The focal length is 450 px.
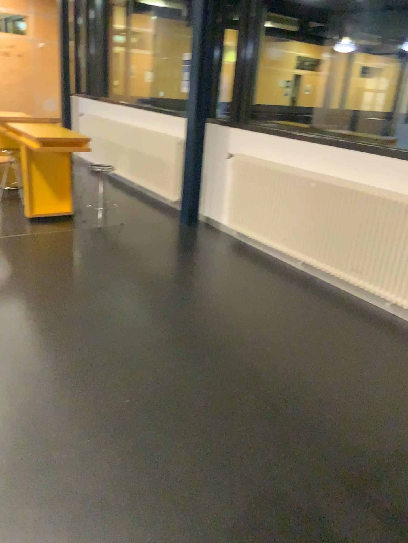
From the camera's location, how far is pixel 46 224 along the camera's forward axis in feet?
14.9

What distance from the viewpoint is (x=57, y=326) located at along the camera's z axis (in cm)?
273

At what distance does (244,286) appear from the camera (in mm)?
3535

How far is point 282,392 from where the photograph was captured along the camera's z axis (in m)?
2.33

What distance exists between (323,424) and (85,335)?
4.63 ft

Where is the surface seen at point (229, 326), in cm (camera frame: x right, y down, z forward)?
(17, 40, 292)

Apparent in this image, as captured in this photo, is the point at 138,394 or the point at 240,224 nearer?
the point at 138,394

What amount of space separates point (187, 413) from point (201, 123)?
333 cm

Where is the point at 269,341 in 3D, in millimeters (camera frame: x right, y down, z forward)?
(413, 471, 2797)

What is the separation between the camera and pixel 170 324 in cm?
288

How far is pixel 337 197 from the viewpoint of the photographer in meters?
3.52

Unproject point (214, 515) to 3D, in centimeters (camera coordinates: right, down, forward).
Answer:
(4, 90, 163)

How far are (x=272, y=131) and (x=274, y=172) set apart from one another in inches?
16.8

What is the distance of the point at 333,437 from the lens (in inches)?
81.1

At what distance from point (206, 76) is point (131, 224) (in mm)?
1689

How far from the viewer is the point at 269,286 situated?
3578 mm

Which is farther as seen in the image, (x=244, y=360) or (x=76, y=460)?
(x=244, y=360)

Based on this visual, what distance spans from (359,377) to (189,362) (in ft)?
3.12

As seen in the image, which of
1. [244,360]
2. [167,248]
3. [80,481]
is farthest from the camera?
[167,248]

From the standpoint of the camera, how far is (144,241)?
431 cm

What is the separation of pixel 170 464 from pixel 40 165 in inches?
138

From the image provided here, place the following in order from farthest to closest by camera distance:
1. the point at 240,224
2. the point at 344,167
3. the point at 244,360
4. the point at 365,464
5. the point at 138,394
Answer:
the point at 240,224 → the point at 344,167 → the point at 244,360 → the point at 138,394 → the point at 365,464

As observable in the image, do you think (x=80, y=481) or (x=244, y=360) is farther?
(x=244, y=360)
